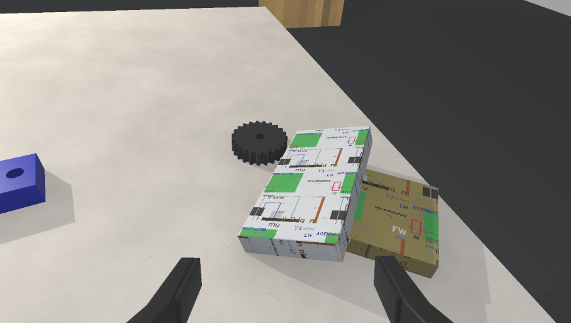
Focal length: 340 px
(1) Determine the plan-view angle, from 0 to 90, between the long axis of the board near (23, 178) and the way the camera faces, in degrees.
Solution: Roughly 58 deg
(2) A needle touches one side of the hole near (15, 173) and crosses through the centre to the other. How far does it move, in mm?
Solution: Roughly 12 mm
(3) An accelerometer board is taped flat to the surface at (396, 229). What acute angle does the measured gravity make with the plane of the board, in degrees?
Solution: Roughly 90 deg
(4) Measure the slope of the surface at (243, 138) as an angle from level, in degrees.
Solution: Roughly 0 deg
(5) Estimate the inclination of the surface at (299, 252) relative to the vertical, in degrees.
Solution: Roughly 0 deg
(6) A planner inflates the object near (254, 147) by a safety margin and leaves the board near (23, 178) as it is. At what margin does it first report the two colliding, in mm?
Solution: Roughly 156 mm
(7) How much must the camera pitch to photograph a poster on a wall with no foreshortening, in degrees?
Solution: Roughly 40 deg
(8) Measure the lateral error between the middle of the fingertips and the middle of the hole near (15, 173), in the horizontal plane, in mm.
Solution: Roughly 240 mm
